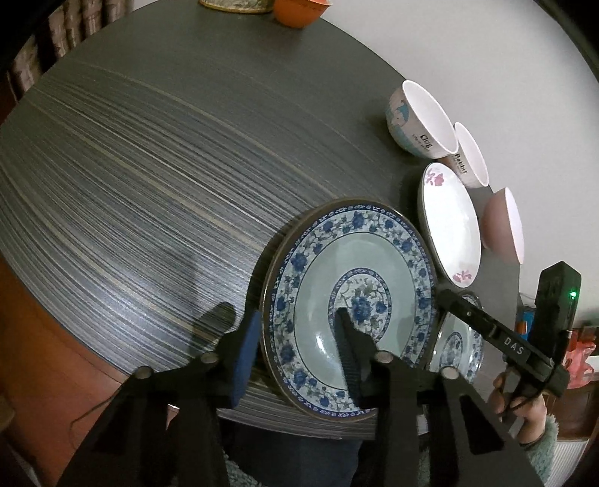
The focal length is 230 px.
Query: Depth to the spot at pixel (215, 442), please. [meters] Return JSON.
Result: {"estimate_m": 0.043}
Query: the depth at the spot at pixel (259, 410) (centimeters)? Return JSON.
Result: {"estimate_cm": 16.1}
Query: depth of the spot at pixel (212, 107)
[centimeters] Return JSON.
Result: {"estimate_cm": 18.4}
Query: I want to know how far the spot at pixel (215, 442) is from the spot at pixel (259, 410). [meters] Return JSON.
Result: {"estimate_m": 0.143}
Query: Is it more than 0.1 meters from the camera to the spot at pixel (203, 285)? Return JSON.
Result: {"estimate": true}
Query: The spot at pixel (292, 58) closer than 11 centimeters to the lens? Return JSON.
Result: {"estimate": false}
